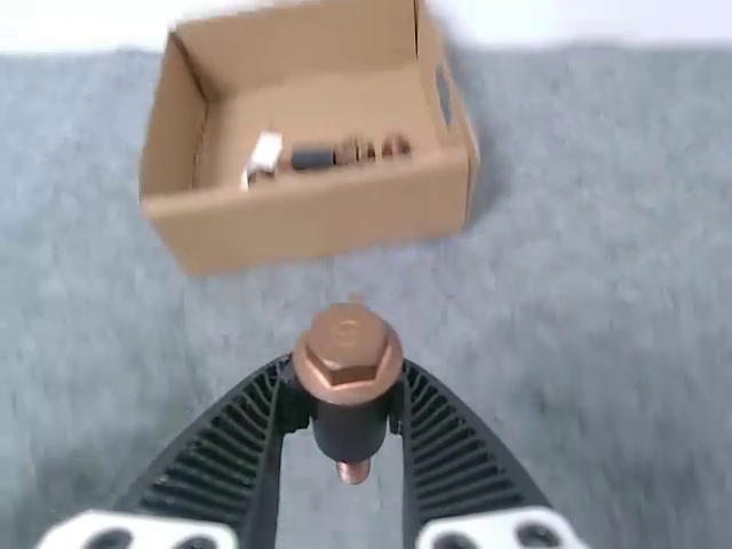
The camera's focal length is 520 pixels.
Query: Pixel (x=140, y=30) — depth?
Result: approximately 0.457 m
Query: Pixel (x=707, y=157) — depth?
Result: approximately 0.342 m
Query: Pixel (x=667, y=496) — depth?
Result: approximately 0.241 m
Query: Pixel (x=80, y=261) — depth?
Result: approximately 0.346 m
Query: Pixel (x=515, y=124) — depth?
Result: approximately 0.377 m
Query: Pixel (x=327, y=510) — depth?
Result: approximately 0.254 m
